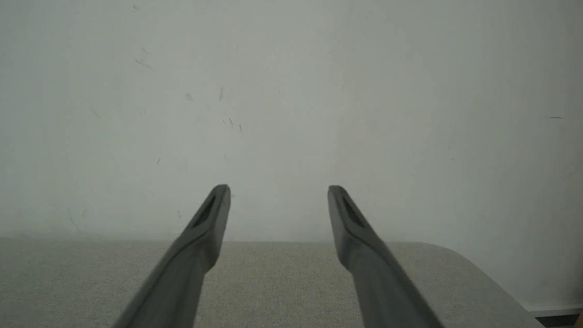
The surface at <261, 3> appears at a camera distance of 44 cm.
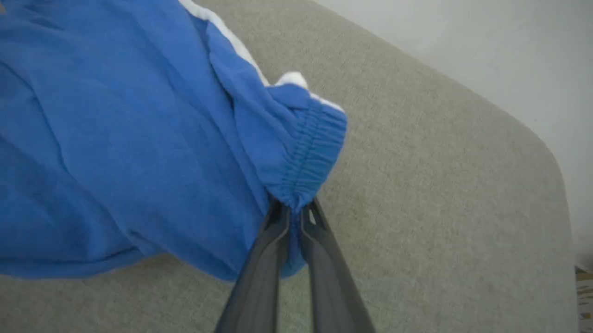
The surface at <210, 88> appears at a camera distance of 14 cm.
